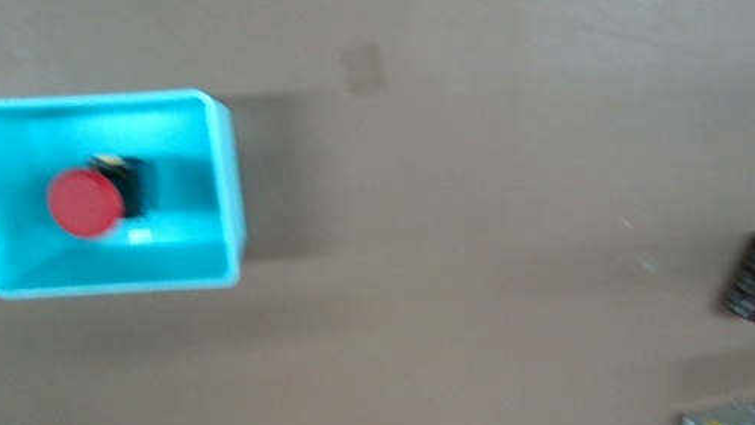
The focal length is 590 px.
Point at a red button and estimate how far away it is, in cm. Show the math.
Location: (85, 204)
Edges: (62, 172), (106, 232)
Span in the image = sqrt((106 - 62)^2 + (232 - 172)^2) = 74 px
Real span ≈ 3.7 cm
Distance from the camera = focal length * real span / span in the image = 590 * 3.7 / 74 = 29.5 cm
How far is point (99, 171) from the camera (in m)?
0.321
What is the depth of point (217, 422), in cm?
44.9
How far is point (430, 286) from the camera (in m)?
0.421
